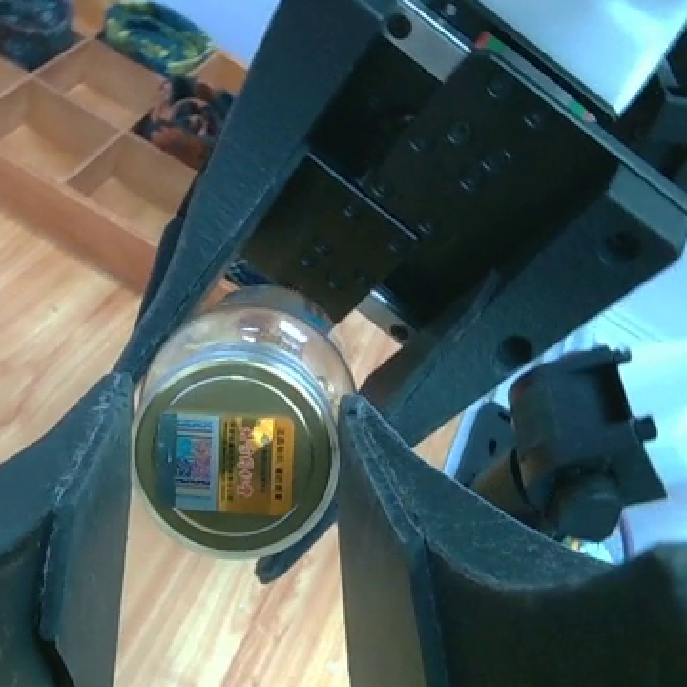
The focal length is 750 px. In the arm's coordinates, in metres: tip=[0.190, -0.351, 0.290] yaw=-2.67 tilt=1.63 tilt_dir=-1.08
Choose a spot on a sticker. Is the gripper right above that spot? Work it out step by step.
Sticker: at (233, 462)
Where the gripper would land: (238, 404)
Error right in the picture ≈ -0.001 m
Error up in the picture ≈ -0.014 m
Picture right, in the arm's axes = (cos(yaw), sin(yaw)) = (cos(-2.67), sin(-2.67)) = (-0.891, -0.454)
Picture up, in the arm's axes = (-sin(yaw), cos(yaw)) = (0.454, -0.891)
Move = error right × picture right + error up × picture up = -0.001 × (-0.891, -0.454) + (-0.014) × (0.454, -0.891) = (-0.005, 0.013) m
Goal = tip + move = (0.190, -0.351) + (-0.005, 0.013) = (0.185, -0.338) m
Distance to move = √((-0.005)² + 0.013²) = 0.014 m
Lined up (within 0.02 m)? 0.014 < 0.02, so yes
